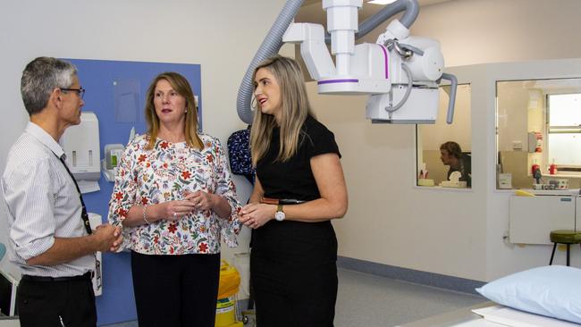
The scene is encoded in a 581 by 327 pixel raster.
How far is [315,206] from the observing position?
2.41 m

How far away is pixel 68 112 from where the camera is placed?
2270 millimetres

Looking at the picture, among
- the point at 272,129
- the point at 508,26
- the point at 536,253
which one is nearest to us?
the point at 272,129

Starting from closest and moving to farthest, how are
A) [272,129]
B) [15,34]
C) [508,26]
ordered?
[272,129], [15,34], [508,26]

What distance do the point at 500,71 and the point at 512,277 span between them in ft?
11.9

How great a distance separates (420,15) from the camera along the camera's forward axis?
25.1 feet

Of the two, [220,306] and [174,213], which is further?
[220,306]

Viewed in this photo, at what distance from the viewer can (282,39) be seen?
2525 mm

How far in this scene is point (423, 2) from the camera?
287 inches

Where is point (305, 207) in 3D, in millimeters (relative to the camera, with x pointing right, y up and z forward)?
(56, -169, 2418)

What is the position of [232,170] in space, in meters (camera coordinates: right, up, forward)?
(-0.41, -0.05, 4.53)

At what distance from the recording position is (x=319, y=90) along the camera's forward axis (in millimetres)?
2117

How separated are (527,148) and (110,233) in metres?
4.04

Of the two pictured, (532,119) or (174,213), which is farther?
(532,119)

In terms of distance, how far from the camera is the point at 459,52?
732cm

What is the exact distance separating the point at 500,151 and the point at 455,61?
234 cm

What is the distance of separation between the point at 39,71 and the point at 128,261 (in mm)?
2218

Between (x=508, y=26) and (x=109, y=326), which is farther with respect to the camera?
(x=508, y=26)

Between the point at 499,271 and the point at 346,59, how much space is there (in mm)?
3806

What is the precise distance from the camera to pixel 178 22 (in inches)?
172

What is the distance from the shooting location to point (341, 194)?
2432 millimetres

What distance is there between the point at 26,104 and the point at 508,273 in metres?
4.22

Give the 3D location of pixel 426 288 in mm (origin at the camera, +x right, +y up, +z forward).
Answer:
(1227, -1123, 5711)
